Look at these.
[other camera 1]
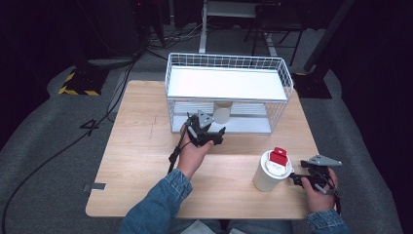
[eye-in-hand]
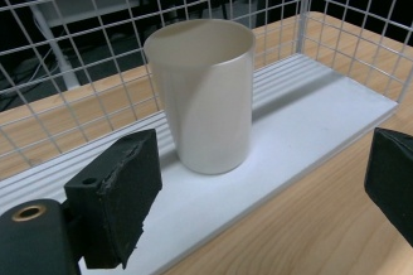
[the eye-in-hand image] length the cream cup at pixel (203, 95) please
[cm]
11.8 cm
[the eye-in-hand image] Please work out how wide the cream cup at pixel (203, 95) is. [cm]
6.3 cm
